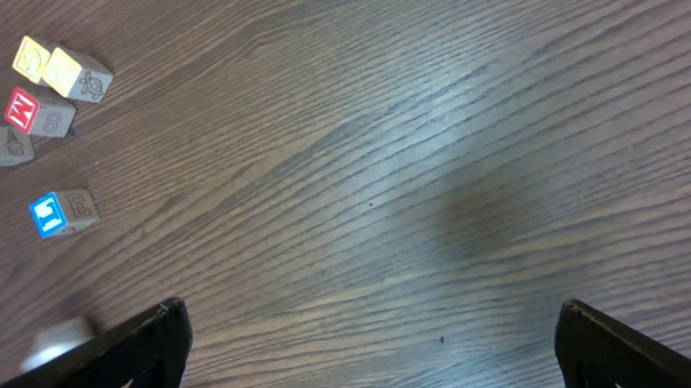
Sweeping sideways from the photo's centre, which direction gets you to the blue-printed cube seen at (63,212) before you hit the edge, right or left?
Left
If a curtain were drawn across the photo starting from the right edge, would the pale block seen at (35,49) be hidden before the centre is?
No
Could a small rightward step, from the camera's view, help line the gripper up with the pale block seen at (35,49)?
No
